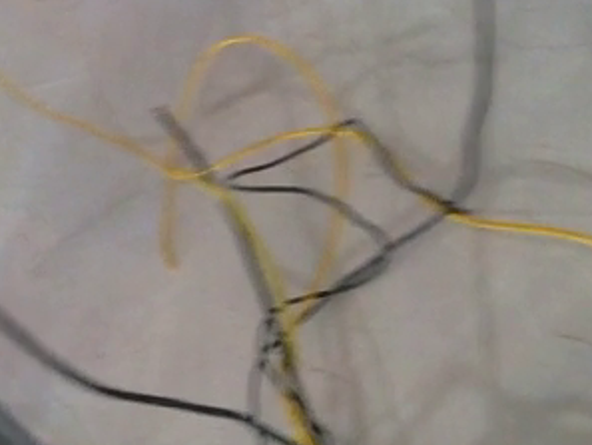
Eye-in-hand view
Q1. Is the spot at (78, 308) more than 14 cm from where the picture was taken?
A1. yes

Q2. Tell me the distance between the spot at (42, 442) and the spot at (78, 308).
A2. 6.6 cm

Q3. Which is the more faraway one, the spot at (116, 88) or the spot at (182, 440)?
A3. the spot at (116, 88)

Q4. Can you see whether the spot at (503, 202) or the spot at (42, 442) is farther from the camera?
A4. the spot at (42, 442)

Q5. Report the depth value at the spot at (156, 374).
A5. 31.1 cm

Q6. Estimate how far from the lens the spot at (469, 70) is.
A6. 25.5 cm

Q7. How far apart, point to point, are the spot at (156, 374) and the spot at (503, 202)?
A7. 15.3 cm

